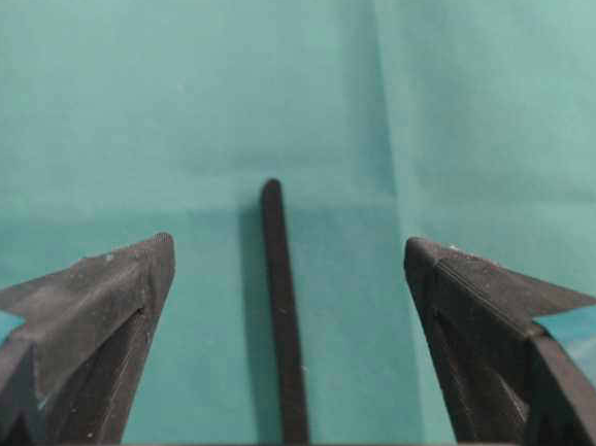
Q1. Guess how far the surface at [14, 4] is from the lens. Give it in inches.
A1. 15.2in.

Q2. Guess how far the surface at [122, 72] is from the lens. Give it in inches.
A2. 14.5in.

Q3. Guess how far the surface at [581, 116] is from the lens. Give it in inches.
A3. 14.5in.

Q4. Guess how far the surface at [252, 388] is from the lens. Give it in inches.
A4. 11.5in.

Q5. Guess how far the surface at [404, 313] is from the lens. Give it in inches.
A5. 12.2in.

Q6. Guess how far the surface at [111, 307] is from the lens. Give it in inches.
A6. 4.3in.

